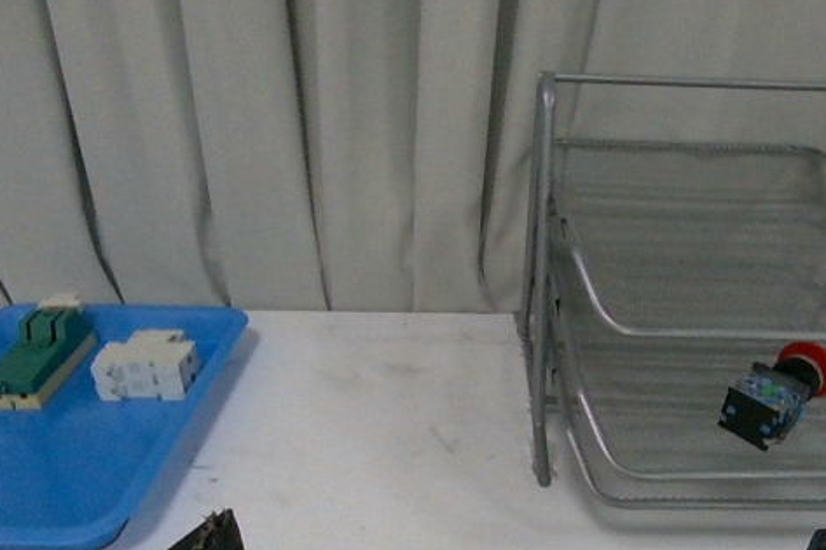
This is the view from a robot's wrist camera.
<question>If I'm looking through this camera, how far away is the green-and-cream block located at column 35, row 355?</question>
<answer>About 0.607 m</answer>
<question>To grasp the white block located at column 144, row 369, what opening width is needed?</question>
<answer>About 0.087 m</answer>
